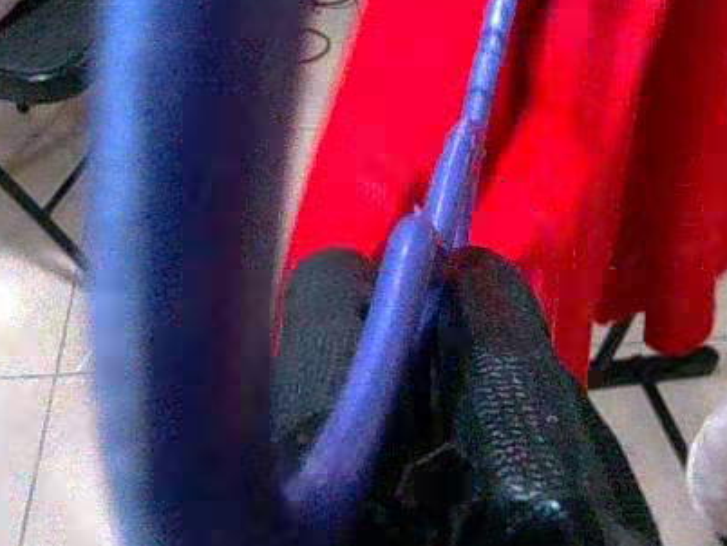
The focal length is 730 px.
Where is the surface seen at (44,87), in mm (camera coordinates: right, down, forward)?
(-389, -226, 870)

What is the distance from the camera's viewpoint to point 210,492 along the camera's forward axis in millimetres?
52

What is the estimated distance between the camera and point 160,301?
0.05m

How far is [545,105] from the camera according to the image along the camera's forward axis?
126 millimetres

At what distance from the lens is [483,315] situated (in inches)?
2.81

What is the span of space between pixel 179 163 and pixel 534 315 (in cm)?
4.2

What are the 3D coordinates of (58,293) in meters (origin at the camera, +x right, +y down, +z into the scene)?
(-0.458, 0.031, 1.090)

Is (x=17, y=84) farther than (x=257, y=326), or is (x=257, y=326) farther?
(x=17, y=84)

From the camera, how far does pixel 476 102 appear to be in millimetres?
99

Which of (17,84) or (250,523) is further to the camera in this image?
(17,84)

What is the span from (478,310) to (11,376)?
3.440ft

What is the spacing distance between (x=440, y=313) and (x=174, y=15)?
0.131 feet

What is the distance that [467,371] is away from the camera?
0.217 feet

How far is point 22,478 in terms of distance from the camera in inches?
35.01

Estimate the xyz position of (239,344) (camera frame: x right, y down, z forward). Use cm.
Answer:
(-0.9, 0.5, 5.1)

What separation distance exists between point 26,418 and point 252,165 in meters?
1.01

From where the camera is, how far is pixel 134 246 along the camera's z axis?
49 millimetres

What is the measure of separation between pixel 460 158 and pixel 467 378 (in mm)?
38

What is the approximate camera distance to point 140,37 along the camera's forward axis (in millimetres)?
49
